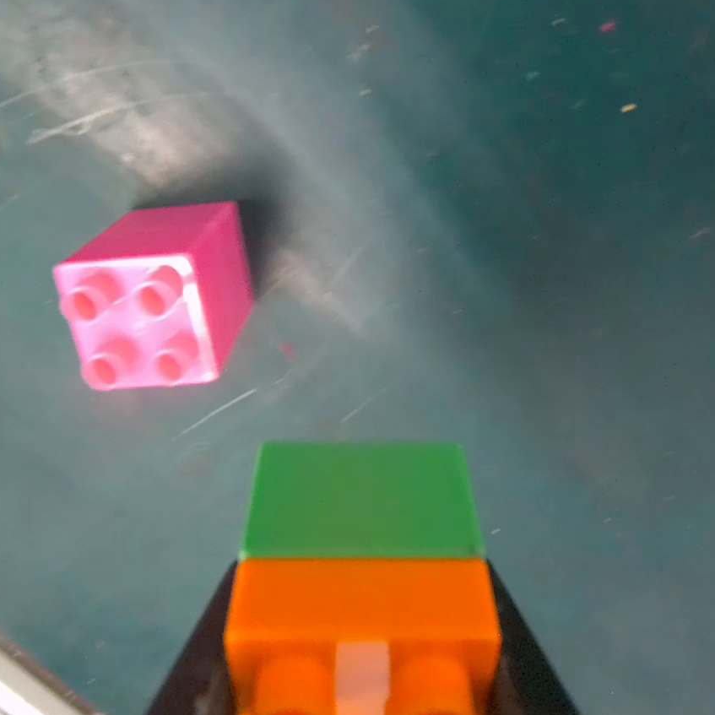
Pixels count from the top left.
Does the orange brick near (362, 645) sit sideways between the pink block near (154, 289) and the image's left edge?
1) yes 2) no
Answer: 2) no
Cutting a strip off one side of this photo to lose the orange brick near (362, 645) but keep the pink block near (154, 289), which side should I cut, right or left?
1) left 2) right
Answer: 2) right
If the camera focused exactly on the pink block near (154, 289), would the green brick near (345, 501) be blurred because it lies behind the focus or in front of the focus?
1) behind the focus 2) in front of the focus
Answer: 2) in front of the focus
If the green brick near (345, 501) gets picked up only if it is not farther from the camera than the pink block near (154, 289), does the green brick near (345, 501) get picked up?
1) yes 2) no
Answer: 1) yes
